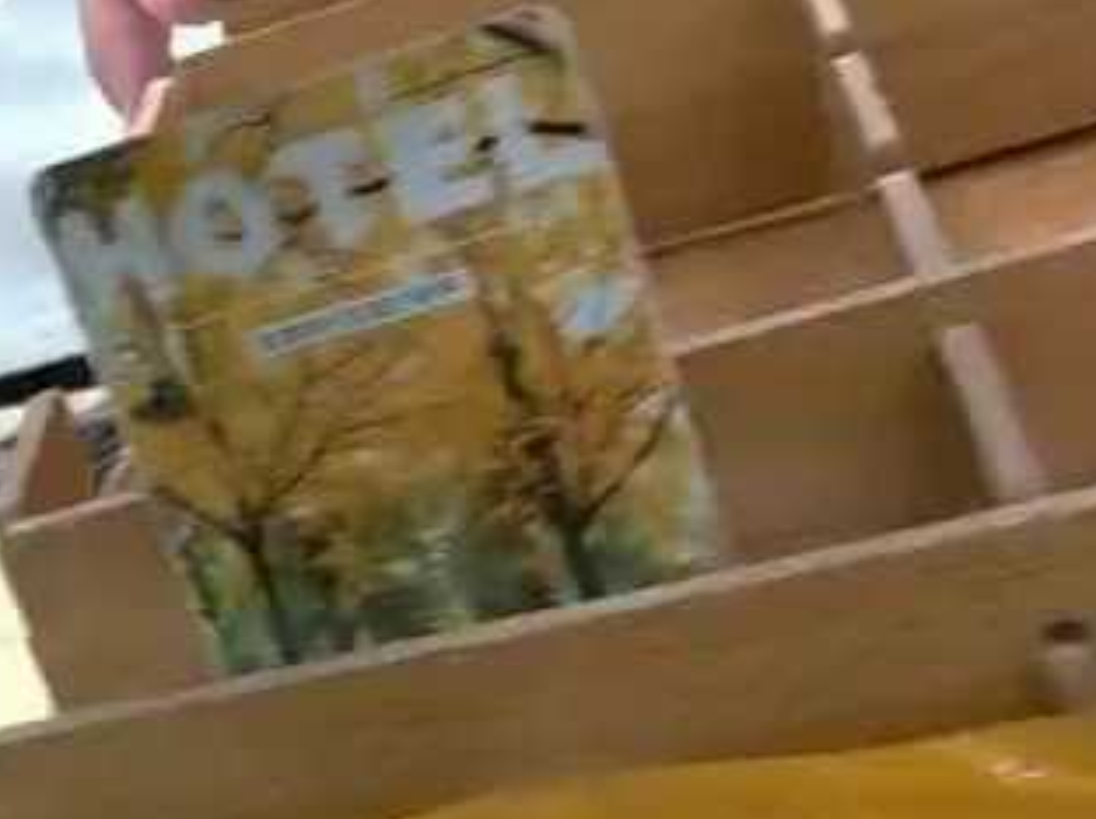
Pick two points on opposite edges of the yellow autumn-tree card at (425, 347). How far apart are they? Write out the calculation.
Actual size ≈ 5.4 cm
Endpoints: (127, 441), (645, 279)
Size in the image = √((645 - 127)² + (441 - 279)²) = 543 px
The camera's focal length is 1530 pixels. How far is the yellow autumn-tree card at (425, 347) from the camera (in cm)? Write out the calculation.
Distance from the camera = focal length × actual size / size in the image = 1530 × 5.4 / 543 = 15.2 cm
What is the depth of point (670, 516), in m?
0.15
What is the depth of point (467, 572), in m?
0.15
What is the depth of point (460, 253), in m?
0.14
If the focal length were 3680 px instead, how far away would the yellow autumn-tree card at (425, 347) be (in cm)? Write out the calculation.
Distance from the camera = focal length × actual size / size in the image = 3680 × 5.4 / 543 = 36.6 cm
